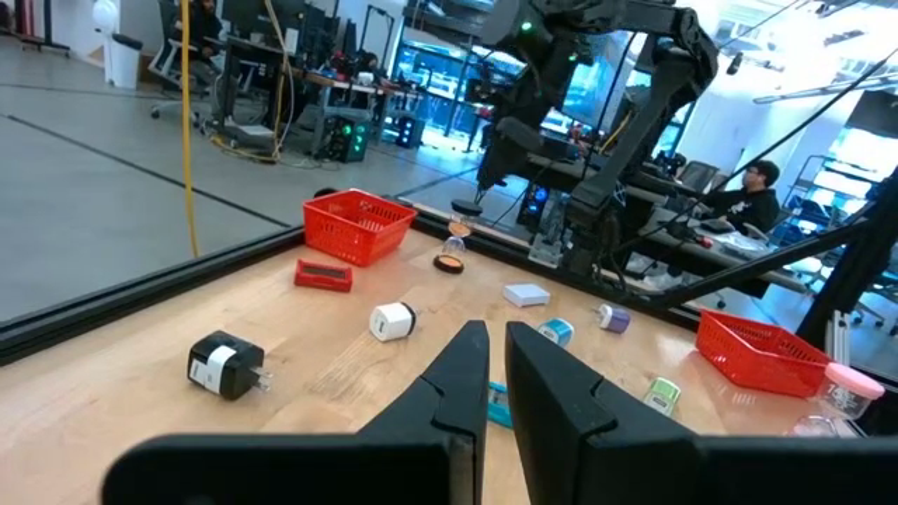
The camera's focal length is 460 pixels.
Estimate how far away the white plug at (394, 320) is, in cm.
45.0
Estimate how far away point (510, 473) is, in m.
0.33
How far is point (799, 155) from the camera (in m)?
3.86
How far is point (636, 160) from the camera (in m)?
0.72
